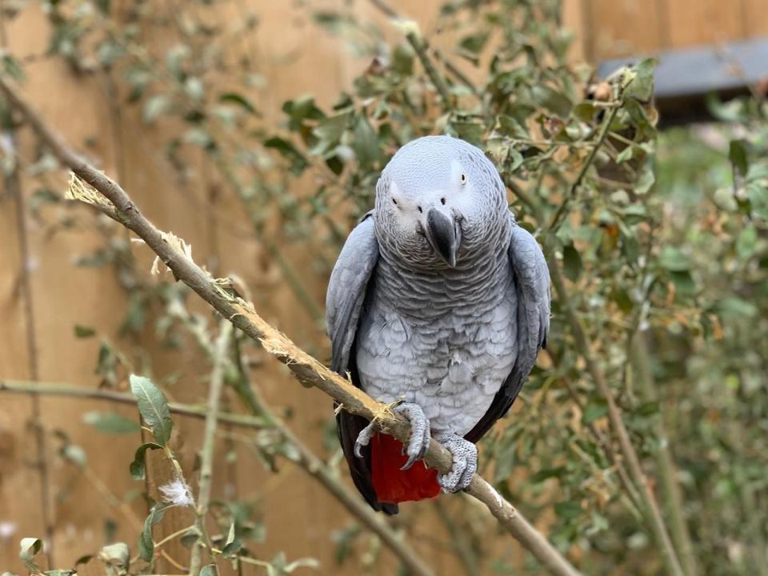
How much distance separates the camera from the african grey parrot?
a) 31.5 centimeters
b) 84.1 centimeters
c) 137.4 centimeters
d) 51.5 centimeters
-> b
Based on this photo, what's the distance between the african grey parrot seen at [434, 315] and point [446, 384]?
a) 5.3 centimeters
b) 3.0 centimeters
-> a
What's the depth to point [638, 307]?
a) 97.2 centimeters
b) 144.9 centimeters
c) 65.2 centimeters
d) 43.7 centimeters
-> a
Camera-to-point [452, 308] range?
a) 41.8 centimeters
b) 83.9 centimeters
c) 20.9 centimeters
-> b
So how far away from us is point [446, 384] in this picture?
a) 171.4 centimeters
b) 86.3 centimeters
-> b
